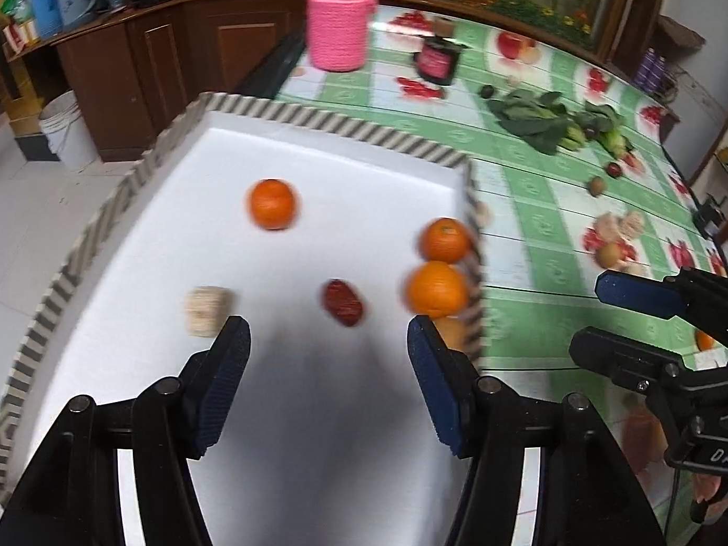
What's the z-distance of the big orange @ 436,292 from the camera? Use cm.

About 16.4cm.

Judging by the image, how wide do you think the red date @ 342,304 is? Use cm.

I'd estimate 1.8cm.

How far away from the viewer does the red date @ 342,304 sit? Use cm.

Depth: 17.0cm.

